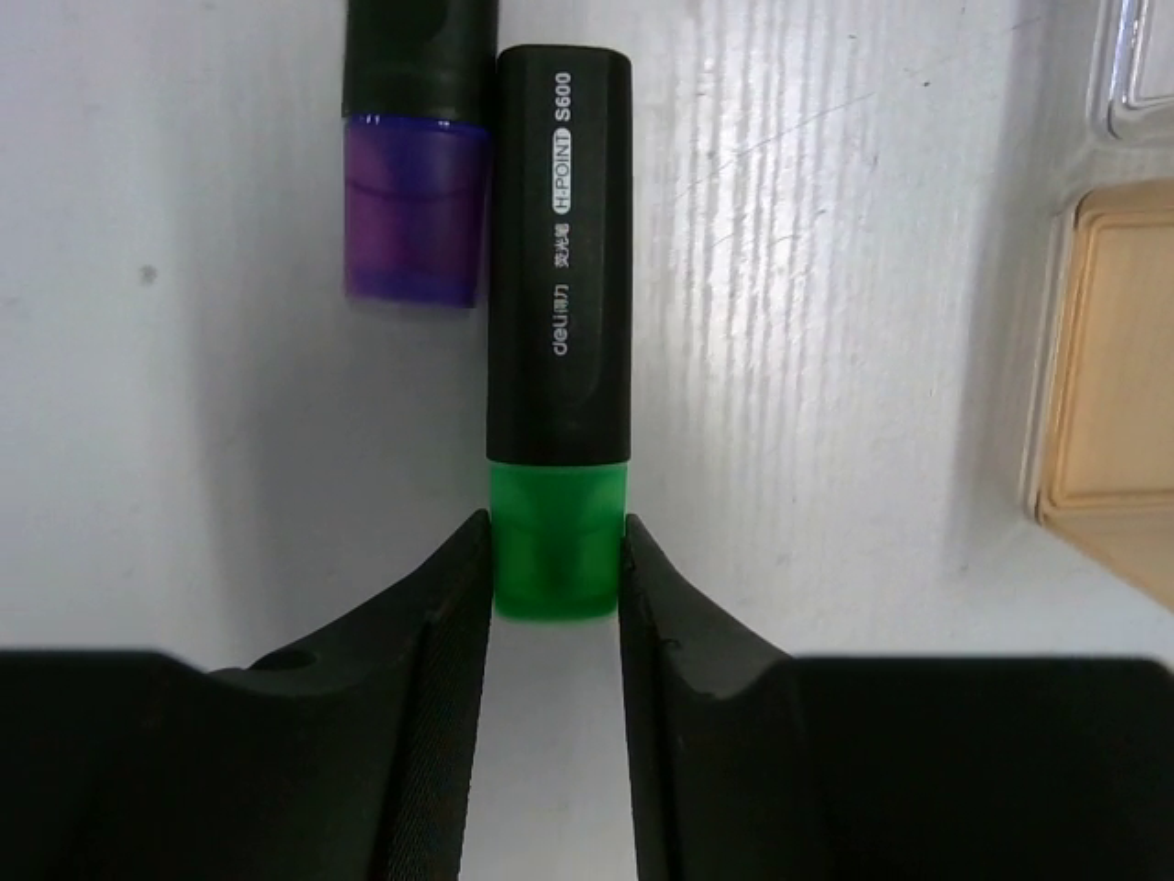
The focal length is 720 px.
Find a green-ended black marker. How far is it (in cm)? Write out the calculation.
Location: (560, 294)
Opposite edges: (556, 619), (564, 46)
Apparent size = √((564 - 556)² + (619 - 46)²) = 573 px
Actual size ≈ 10.1 cm
Depth = focal length × actual size / apparent size = 720 × 10.1 / 573 = 12.7 cm
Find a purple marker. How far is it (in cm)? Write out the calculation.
Location: (417, 81)
Opposite edges: (345, 146), (488, 154)
Apparent size = √((488 - 345)² + (154 - 146)²) = 143 px
Actual size ≈ 2.5 cm
Depth = focal length × actual size / apparent size = 720 × 2.5 / 143 = 12.6 cm
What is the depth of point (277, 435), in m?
0.153
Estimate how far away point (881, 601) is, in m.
0.167
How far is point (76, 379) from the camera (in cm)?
14.8
